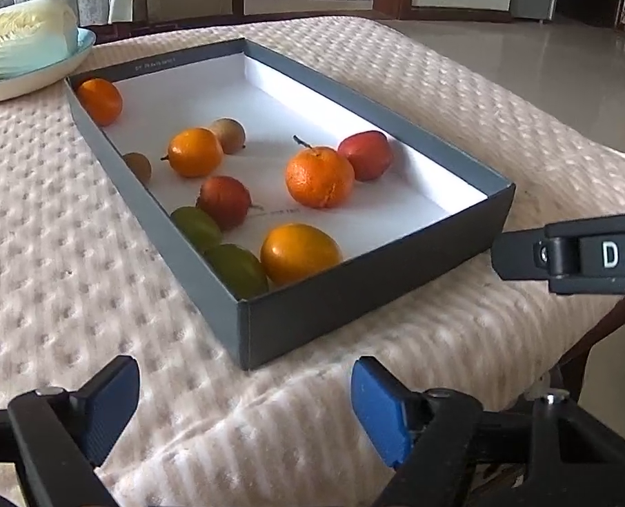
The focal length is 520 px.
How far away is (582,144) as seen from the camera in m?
0.416

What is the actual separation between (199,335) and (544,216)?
0.747 feet

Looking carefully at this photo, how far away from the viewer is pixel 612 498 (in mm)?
58

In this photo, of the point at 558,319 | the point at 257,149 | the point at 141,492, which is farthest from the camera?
the point at 257,149

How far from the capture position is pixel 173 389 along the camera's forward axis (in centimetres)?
20.1

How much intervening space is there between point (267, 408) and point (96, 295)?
11.4 cm

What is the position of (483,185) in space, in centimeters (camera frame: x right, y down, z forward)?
(9.9, -3.8, 28.3)

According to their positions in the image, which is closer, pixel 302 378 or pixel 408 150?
pixel 302 378

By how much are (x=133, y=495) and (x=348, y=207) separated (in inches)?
8.06

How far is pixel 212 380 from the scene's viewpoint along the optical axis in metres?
0.207

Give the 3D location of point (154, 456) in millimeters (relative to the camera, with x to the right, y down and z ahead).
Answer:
(-57, 76, 175)

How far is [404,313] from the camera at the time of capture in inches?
9.50

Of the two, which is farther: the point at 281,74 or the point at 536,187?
the point at 281,74

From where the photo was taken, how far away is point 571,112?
187.9cm

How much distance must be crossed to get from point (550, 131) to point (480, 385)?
1.050 ft

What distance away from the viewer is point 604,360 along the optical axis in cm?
85.0

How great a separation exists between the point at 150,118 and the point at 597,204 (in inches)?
13.70

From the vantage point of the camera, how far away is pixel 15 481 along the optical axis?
0.152 meters

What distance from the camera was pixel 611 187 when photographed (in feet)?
1.139

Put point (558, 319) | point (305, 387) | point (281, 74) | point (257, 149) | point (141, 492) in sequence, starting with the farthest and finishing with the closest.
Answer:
1. point (281, 74)
2. point (257, 149)
3. point (558, 319)
4. point (305, 387)
5. point (141, 492)

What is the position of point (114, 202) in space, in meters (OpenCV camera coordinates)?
(-0.123, -0.032, 0.303)

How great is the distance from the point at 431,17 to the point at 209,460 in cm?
295.4

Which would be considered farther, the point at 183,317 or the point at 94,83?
the point at 94,83
